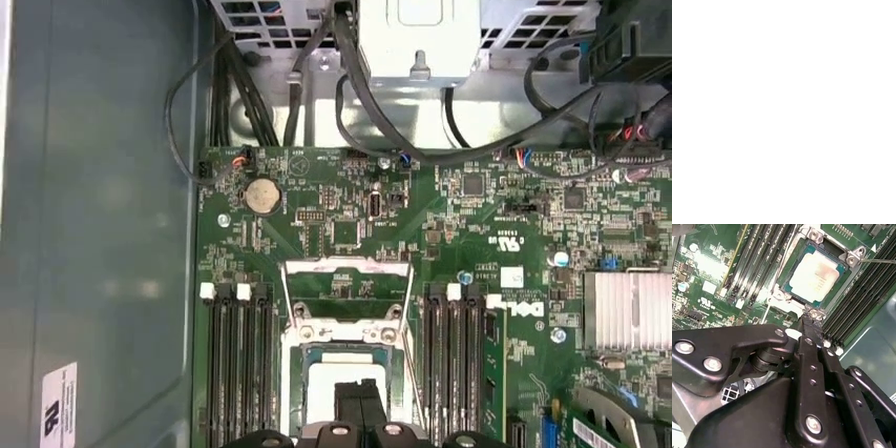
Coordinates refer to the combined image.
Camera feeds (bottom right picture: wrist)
> To grasp the cpu located at (819,269), what opening width is needed (metres)?
0.044
> What's the camera's distance to the thin locking lever located at (889,261) (metres)?
0.162
> i need the depth for the cpu located at (819,269)
(in metres)
0.203
